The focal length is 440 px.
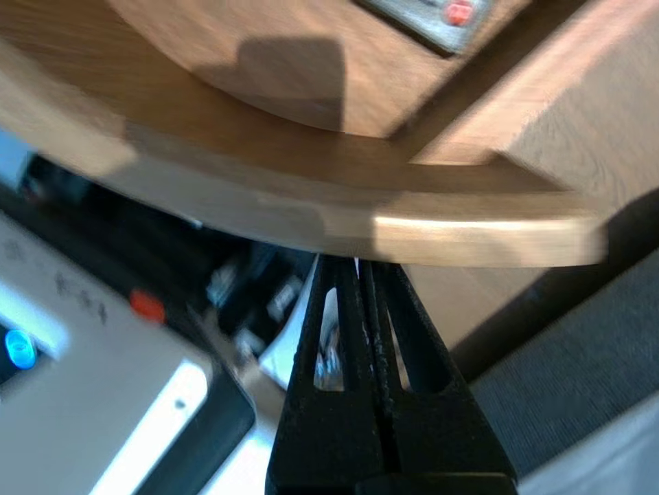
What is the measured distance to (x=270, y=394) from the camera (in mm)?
282

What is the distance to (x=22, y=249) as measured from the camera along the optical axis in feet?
0.764

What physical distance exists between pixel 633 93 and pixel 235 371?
765 millimetres

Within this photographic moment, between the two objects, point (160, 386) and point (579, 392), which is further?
point (579, 392)

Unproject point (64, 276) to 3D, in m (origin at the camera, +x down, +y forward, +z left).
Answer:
(0.016, 0.241, 0.150)

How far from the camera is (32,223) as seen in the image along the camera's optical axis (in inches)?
10.36

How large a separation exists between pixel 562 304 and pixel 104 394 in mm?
806

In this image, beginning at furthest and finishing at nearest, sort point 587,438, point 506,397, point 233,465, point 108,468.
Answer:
point 506,397, point 587,438, point 233,465, point 108,468

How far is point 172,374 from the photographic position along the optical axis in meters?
0.238

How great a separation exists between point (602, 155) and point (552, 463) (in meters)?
0.498

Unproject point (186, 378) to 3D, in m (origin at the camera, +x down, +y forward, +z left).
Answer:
(0.073, 0.243, 0.081)

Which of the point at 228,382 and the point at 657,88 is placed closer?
the point at 228,382

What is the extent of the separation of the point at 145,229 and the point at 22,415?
0.391 metres

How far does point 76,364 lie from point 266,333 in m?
0.433

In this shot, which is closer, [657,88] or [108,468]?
[108,468]

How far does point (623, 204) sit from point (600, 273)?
12.2cm

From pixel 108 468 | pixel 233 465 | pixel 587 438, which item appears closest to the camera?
pixel 108 468

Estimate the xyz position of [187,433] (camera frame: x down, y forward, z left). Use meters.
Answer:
(0.106, 0.247, 0.082)

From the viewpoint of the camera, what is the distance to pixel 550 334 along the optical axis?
69.8 cm

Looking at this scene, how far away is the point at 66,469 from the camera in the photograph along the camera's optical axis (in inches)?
7.08

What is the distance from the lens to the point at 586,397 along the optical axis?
0.552 m

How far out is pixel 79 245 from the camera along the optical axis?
281 millimetres

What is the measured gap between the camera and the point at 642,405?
47.6 centimetres
